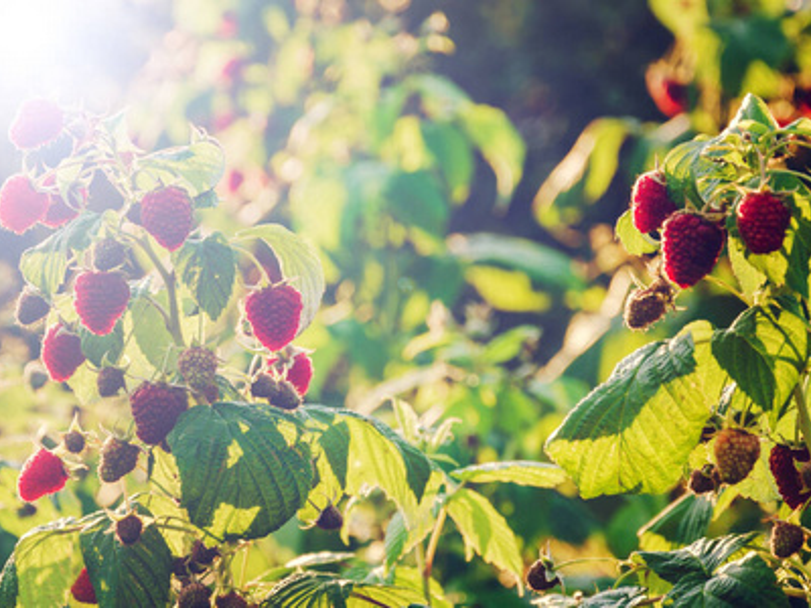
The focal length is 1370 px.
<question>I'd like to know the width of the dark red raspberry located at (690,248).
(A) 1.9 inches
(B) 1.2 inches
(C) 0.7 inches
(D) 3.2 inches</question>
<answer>(C) 0.7 inches</answer>
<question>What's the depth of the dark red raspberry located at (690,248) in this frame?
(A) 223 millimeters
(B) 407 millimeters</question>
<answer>(B) 407 millimeters</answer>
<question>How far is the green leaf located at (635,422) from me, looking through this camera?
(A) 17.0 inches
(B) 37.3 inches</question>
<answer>(A) 17.0 inches</answer>
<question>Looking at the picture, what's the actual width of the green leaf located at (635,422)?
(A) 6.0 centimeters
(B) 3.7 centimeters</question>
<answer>(B) 3.7 centimeters</answer>
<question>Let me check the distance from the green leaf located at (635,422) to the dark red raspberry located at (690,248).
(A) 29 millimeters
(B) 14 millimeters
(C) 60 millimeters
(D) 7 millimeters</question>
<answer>(C) 60 millimeters</answer>
